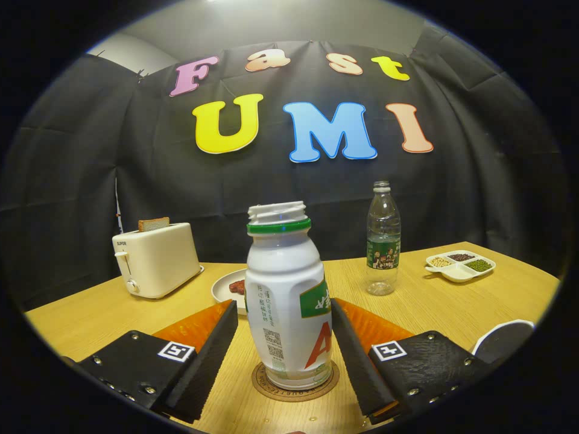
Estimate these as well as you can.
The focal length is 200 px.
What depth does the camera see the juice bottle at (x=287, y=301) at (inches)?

I'd estimate 3.6 in.

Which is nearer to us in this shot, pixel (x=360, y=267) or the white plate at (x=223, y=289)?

The nearer one is the white plate at (x=223, y=289).

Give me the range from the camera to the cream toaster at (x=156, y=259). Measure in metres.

0.268 m, roughly.

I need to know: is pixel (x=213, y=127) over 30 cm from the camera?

Yes.

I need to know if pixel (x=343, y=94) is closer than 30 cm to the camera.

No.

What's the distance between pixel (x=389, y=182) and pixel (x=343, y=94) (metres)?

Just about 0.453 m.

